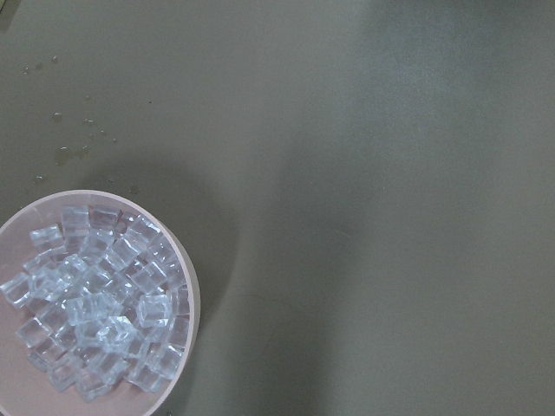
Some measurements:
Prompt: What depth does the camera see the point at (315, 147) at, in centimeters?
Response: ~40.3 cm

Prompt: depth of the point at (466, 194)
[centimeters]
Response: ~37.7 cm

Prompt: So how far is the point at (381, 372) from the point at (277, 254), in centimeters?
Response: ~14.6 cm

